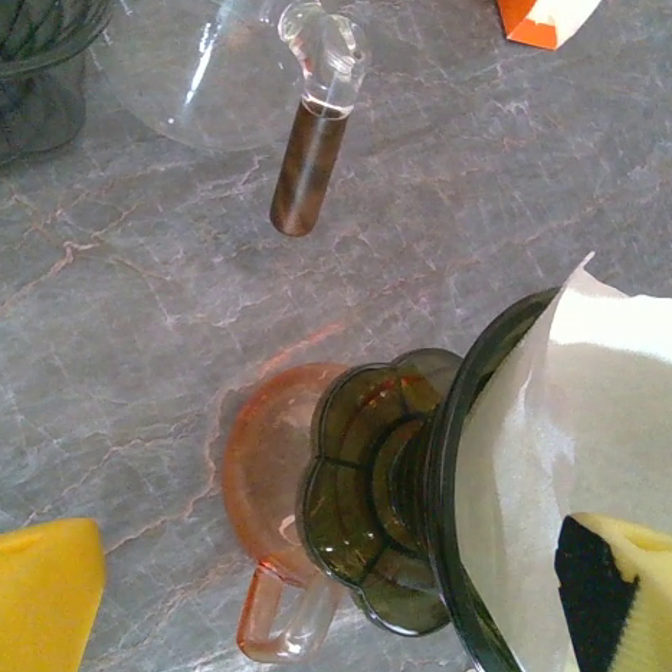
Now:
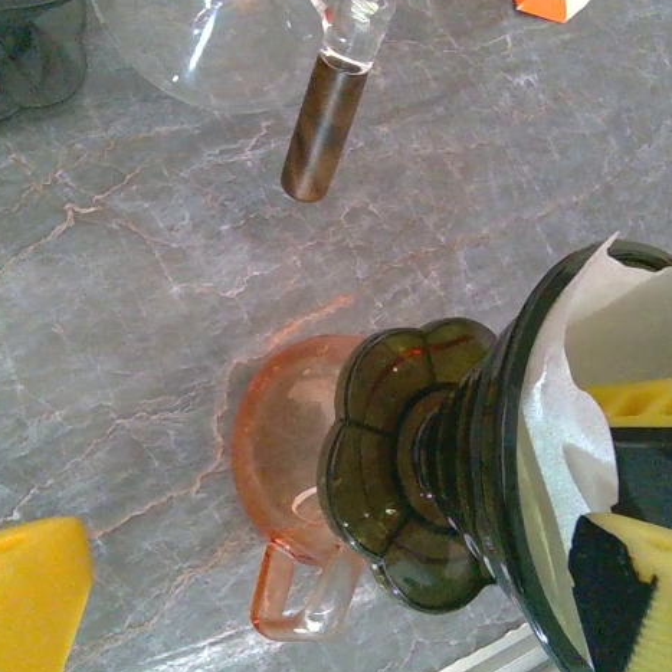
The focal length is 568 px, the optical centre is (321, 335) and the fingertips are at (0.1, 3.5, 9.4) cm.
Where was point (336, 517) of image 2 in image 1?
[311, 546]
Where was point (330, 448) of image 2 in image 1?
[307, 480]
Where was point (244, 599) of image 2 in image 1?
[235, 620]
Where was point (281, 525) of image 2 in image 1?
[269, 549]
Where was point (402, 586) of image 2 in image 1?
[379, 611]
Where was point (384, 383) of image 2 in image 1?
[360, 415]
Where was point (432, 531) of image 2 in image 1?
[410, 558]
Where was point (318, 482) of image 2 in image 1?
[296, 512]
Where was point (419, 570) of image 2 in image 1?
[398, 595]
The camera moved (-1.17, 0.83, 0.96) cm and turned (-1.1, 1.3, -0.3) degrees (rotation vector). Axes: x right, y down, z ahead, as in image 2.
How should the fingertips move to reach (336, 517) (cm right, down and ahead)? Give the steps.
In image 1: (311, 546)
Lens distortion: small
Without the rotation = (311, 546) rotated by (1.1, -1.3, 0.3) degrees = (297, 534)
Parallax in x = 297 - 336 = -39 px
Pixels from centre = 297 - 321 = -24 px
Depth = (focal length * move right - pixels from centre * move ahead) / parallax = (568 * (-1.17) - (-24) * 0.96) / (-39) = (-664.56 - (-23.04)) / (-39) = -641.52 / (-39) = 16.4 cm
Right of the camera = (x - centre x) * depth / focal length = (336 - 321) * 16.4 / 568 = 0.4 cm
Down from the camera = (y - centre y) * depth / focal length = (517 - 335) * 16.4 / 568 = 5.3 cm
Offset = (right, down, depth) - fingertips = (0.4, 5.3, 16.4) - (0.1, 3.5, 9.4) = (0.3, 1.8, 7.0) cm
Would the fingertips close on that exact spot? no
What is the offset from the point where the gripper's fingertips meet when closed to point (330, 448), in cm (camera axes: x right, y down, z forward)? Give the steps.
In image 1: (307, 480)
Lens distortion: small
Without the rotation = (307, 480) rotated by (1.1, -1.3, 0.3) degrees = (293, 468)
Parallax in x = 293 - 330 = -37 px
Pixels from centre = 293 - 321 = -28 px
Depth = (focal length * move right - pixels from centre * move ahead) / parallax = (568 * (-1.17) - (-28) * 0.96) / (-37) = (-664.56 - (-26.88)) / (-37) = -637.68 / (-37) = 17.2 cm
Right of the camera = (x - centre x) * depth / focal length = (330 - 321) * 17.2 / 568 = 0.3 cm
Down from the camera = (y - centre y) * depth / focal length = (448 - 335) * 17.2 / 568 = 3.4 cm
Offset = (right, down, depth) - fingertips = (0.3, 3.4, 17.2) - (0.1, 3.5, 9.4) = (0.2, -0.1, 7.8) cm
Would the fingertips close on that exact spot? no
